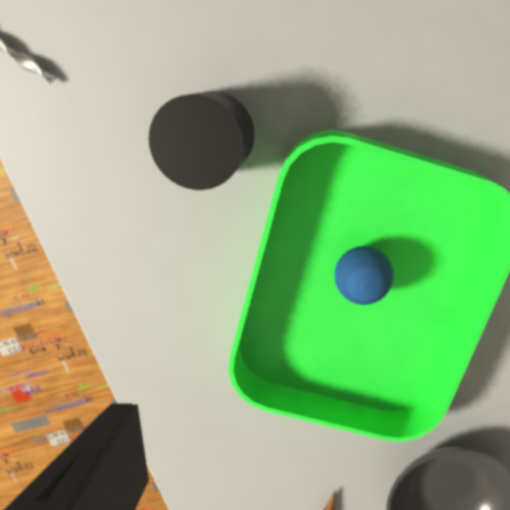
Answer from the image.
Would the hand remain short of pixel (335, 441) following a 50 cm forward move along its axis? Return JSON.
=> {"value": false}
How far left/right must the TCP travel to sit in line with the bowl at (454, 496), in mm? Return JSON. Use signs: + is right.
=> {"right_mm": 101}
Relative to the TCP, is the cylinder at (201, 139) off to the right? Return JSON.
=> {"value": false}
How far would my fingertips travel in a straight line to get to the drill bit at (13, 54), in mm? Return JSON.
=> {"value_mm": 334}
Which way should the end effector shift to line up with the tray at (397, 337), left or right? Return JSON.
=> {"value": "right"}
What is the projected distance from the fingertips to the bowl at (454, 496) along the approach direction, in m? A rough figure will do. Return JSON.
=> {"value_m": 0.27}
